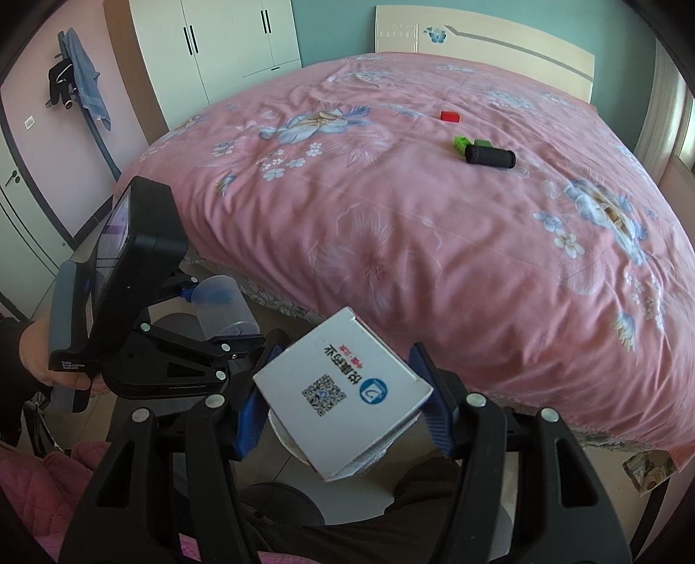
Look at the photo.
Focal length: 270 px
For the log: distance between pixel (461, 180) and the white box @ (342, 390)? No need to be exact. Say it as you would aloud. thirty-four centimetres
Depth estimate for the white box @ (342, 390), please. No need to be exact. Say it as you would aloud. eight centimetres
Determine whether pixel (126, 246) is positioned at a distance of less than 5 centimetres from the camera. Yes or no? no
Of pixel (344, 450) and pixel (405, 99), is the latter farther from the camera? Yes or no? yes
